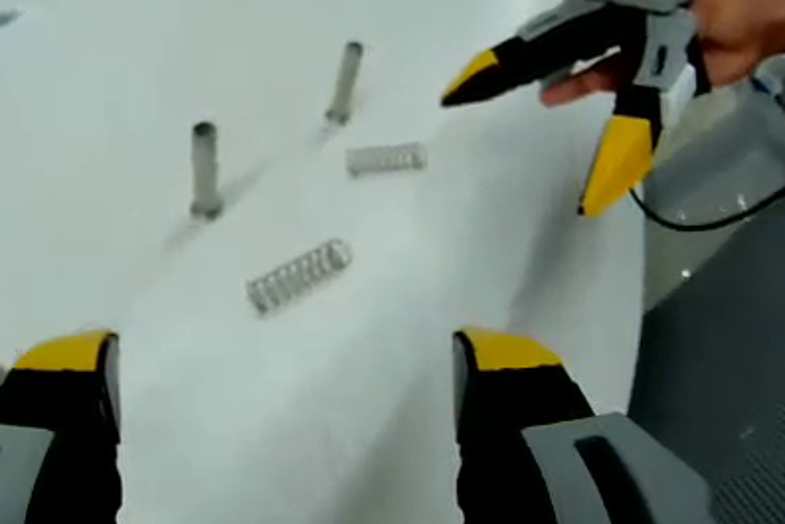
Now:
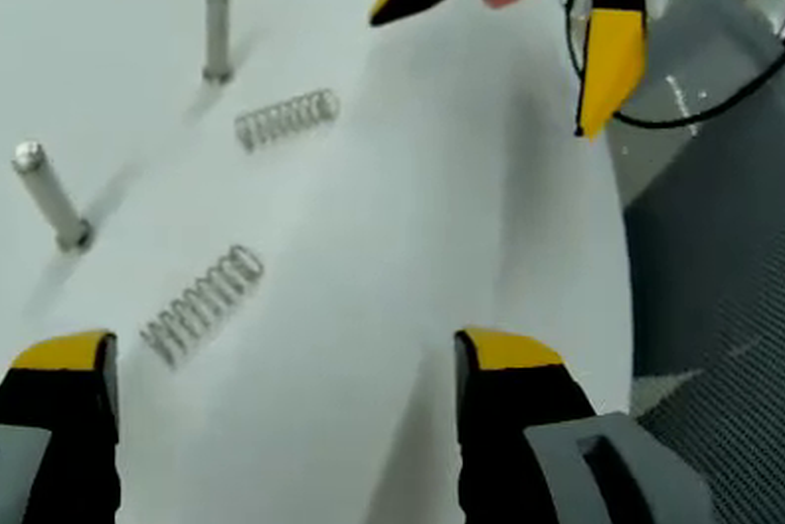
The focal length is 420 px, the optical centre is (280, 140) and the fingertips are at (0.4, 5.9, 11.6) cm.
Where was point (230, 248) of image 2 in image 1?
[329, 240]
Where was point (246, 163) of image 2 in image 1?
[349, 186]
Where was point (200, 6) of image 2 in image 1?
[335, 60]
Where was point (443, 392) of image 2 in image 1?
[441, 393]
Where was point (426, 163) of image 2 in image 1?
[480, 217]
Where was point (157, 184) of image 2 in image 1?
[279, 185]
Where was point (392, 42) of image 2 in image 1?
[463, 121]
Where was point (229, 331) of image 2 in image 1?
[314, 300]
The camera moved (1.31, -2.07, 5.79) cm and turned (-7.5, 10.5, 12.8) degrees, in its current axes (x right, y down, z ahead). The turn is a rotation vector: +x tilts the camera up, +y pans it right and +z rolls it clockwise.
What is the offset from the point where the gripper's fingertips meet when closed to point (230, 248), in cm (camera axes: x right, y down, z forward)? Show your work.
Same point in image 1: (329, 240)
Lens distortion: small
Without the rotation = (329, 240) rotated by (7.5, -10.5, -12.8) degrees = (266, 179)
Parallax in y = 179 - 248 = -69 px
Pixels from centre = 179 - 140 = 39 px
Depth = (focal length · move down - pixels from centre · move ahead) / parallax = (420 · (-2.07) - 39 · 5.79) / (-69) = (-869.4 - 225.81) / (-69) = -1095.21 / (-69) = 15.9 cm
Right of the camera = (x - centre x) · depth / focal length = (230 - 280) · 15.9 / 420 = -1.9 cm
Down from the camera = (y - centre y) · depth / focal length = (248 - 140) · 15.9 / 420 = 4.1 cm
From the fingertips = (right, down, depth) - fingertips = (-1.9, 4.1, 15.9) - (0.4, 5.9, 11.6) = (-2.3, -1.8, 4.3) cm
Between the fingers? no
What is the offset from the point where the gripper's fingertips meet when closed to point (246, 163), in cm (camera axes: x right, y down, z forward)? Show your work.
Same point in image 1: (349, 186)
Lens distortion: small
Without the rotation = (349, 186) rotated by (7.5, -10.5, -12.8) degrees = (274, 123)
Parallax in y = 123 - 163 = -40 px
Pixels from centre = 123 - 140 = -17 px
Depth = (focal length · move down - pixels from centre · move ahead) / parallax = (420 · (-2.07) - (-17) · 5.79) / (-40) = (-869.4 - (-98.43)) / (-40) = -770.97 / (-40) = 19.3 cm
Right of the camera = (x - centre x) · depth / focal length = (246 - 280) · 19.3 / 420 = -1.6 cm
Down from the camera = (y - centre y) · depth / focal length = (163 - 140) · 19.3 / 420 = 1.1 cm
From the fingertips = (right, down, depth) - fingertips = (-1.6, 1.1, 19.3) - (0.4, 5.9, 11.6) = (-2.0, -4.8, 7.7) cm
Between the fingers? no
